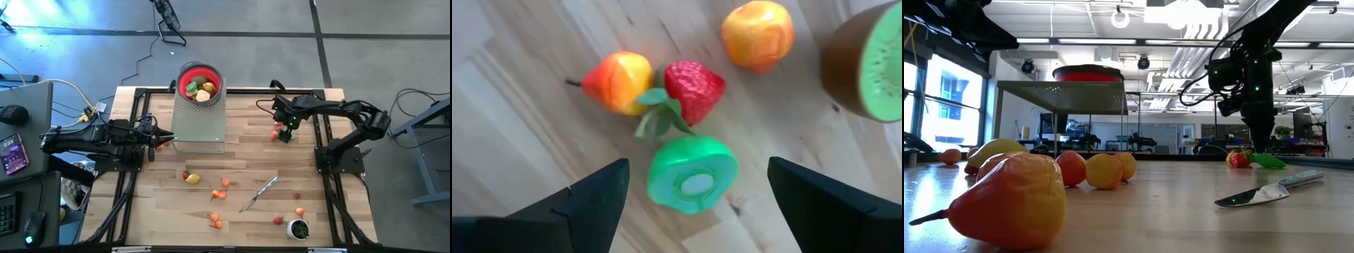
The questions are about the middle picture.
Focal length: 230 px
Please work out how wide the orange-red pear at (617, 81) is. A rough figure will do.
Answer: 3 cm
